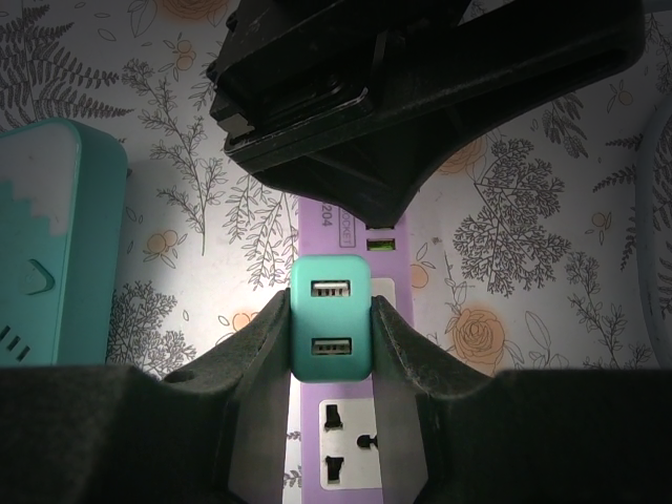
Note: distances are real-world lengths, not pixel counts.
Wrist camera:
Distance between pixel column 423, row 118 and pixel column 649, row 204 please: Approx. 18 cm
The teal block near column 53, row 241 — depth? Approx. 17 cm
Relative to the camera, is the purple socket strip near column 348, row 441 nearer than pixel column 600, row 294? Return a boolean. True
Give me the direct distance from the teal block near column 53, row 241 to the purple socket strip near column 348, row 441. Approx. 15 cm
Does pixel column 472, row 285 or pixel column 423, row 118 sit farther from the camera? Pixel column 472, row 285
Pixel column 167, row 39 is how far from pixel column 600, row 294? Approx. 28 cm
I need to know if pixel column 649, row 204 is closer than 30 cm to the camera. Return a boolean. True
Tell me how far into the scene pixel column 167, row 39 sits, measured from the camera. Approx. 24 cm
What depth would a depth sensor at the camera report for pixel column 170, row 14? Approx. 24 cm
